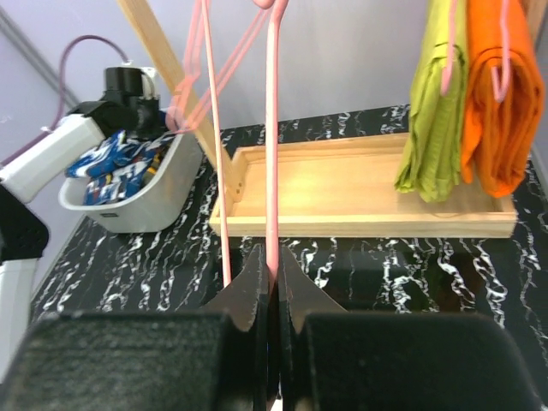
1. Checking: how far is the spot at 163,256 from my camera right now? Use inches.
Roughly 30.5in.
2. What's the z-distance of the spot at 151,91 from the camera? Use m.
About 0.695m from the camera.
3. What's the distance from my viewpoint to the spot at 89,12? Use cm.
Somewhere near 79.6cm.
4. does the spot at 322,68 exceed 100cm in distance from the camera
no
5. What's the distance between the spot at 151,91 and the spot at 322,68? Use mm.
Close to 405mm.
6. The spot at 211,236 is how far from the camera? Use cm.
About 77.0cm.
